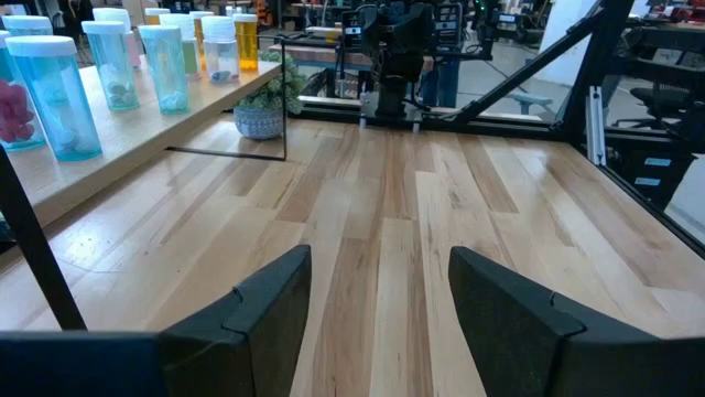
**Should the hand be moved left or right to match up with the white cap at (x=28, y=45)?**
Left

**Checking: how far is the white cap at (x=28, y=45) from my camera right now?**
17.2 centimetres

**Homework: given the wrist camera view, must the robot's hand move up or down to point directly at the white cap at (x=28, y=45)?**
Up

